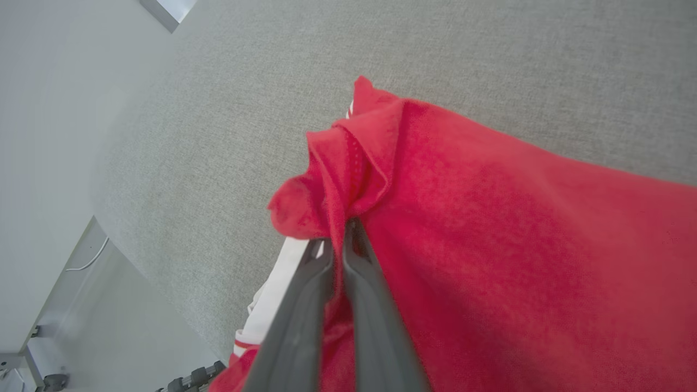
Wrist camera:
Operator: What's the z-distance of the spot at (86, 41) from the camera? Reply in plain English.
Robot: The distance from the camera to the spot at (86, 41) is 0.758 m.
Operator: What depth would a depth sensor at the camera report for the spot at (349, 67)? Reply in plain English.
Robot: The spot at (349, 67) appears at a camera distance of 0.212 m.
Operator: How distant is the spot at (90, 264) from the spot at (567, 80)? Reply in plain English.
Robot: Measured point to point, the spot at (567, 80) and the spot at (90, 264) are 1.284 m apart.
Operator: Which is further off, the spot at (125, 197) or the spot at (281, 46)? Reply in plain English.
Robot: Of the spot at (125, 197) and the spot at (281, 46), the one farther from the camera is the spot at (125, 197).
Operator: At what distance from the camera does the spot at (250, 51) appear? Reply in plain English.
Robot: The distance from the camera to the spot at (250, 51) is 0.289 m.
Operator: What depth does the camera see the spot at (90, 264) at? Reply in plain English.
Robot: Relative to the camera, the spot at (90, 264) sits at a depth of 0.895 m.
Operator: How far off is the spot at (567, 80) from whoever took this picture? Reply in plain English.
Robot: The camera depth at the spot at (567, 80) is 0.139 m.
